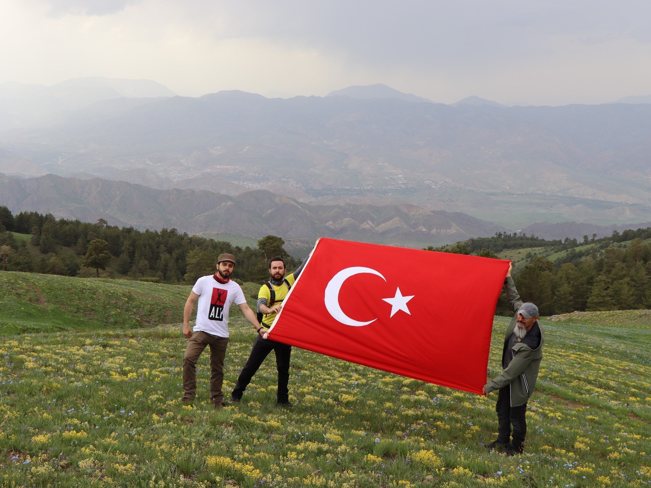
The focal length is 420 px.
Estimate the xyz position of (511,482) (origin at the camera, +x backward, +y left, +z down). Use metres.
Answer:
(-8.02, -3.57, 4.57)

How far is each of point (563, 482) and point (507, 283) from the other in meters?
4.87

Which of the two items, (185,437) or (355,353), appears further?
(355,353)

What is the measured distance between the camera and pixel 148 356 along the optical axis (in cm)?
1726

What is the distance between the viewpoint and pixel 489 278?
11.5 meters

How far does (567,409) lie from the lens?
1581 centimetres

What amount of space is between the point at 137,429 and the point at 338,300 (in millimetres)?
5667

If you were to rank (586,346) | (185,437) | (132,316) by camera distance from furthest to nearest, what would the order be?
(132,316)
(586,346)
(185,437)

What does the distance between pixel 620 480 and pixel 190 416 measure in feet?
32.2

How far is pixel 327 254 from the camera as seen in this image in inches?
497

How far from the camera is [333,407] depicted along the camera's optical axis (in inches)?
509

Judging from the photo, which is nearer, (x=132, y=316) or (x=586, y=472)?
(x=586, y=472)

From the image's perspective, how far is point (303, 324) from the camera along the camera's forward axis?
11.5 m

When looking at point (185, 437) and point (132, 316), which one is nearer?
point (185, 437)

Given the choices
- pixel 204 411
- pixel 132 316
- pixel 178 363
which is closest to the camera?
pixel 204 411

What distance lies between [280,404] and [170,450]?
453 centimetres

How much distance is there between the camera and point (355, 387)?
53.1 ft

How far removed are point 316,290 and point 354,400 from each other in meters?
4.55

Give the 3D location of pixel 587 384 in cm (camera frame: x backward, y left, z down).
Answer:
(-2071, -1300, 702)

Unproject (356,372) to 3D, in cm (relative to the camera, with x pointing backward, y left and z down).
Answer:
(-1901, -141, 578)

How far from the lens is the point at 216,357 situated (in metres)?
11.2

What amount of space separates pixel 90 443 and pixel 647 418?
1877cm

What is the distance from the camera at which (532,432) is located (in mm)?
12351
